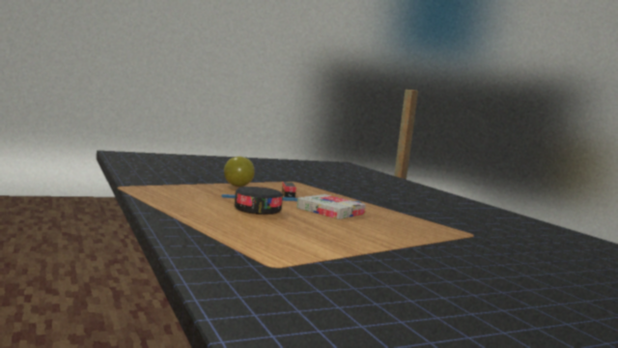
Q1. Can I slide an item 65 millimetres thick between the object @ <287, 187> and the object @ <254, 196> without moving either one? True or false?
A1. true

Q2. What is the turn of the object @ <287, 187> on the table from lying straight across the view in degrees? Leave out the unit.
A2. 81

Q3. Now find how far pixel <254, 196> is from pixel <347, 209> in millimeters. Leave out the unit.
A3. 172

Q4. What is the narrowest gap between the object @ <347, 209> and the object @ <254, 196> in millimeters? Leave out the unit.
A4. 42

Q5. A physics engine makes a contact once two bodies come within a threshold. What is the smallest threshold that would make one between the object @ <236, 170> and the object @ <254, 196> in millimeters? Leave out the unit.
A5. 148

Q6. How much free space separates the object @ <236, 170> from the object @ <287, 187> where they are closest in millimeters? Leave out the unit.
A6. 66

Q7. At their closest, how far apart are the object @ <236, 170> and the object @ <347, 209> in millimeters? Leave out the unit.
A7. 176

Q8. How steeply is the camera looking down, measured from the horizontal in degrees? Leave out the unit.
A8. 8

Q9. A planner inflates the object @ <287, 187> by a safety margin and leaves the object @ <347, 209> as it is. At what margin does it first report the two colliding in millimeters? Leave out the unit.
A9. 63

